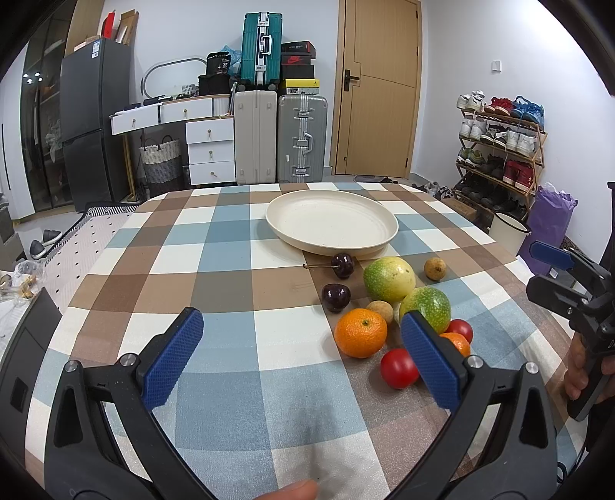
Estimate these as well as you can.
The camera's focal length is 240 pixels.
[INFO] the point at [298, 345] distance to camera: 9.0 inches
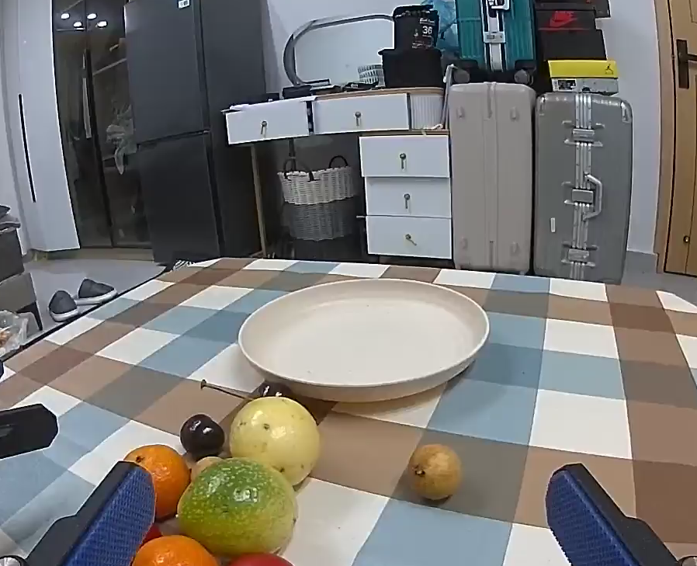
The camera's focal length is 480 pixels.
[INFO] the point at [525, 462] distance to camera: 11.1 inches
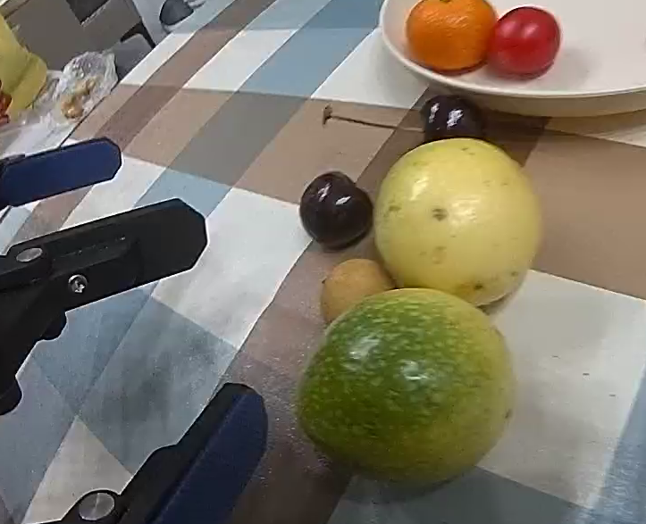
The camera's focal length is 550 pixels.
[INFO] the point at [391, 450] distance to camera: 5.3 inches
